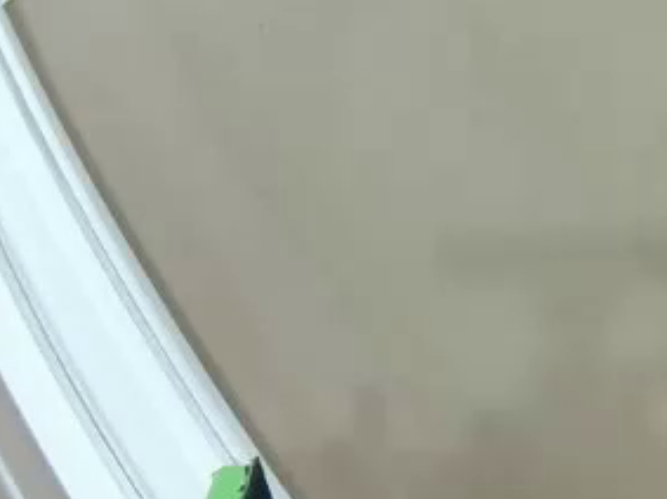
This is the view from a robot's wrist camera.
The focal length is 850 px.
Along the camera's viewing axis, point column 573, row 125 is 24.0 cm out.
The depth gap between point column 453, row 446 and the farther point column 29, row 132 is 5.1 cm.
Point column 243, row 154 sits 27.1 cm from the camera.
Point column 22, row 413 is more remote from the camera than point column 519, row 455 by 4.7 cm.
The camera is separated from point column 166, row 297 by 27.4 cm.
